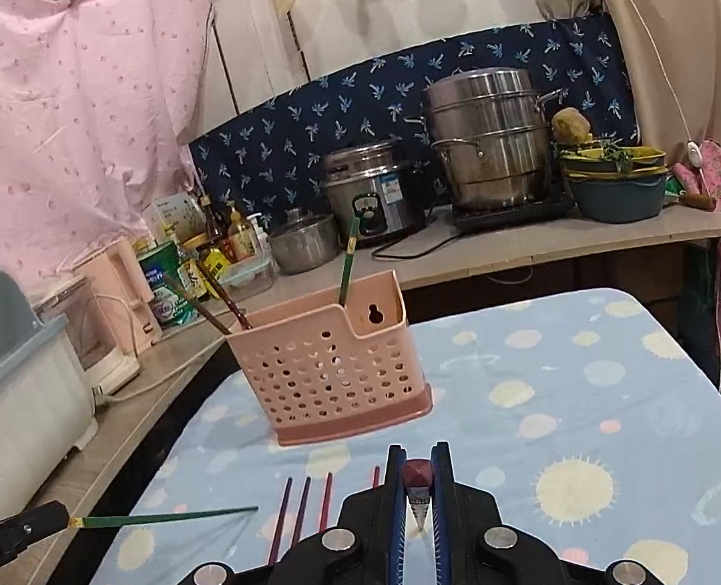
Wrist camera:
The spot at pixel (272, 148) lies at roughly 1311 millimeters from the camera.
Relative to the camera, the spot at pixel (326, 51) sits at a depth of 1250 millimeters.
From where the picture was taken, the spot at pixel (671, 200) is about 794 millimeters away.
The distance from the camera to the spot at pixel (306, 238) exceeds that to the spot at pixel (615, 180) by 358 millimeters.
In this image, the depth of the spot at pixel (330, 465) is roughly 392 millimeters.
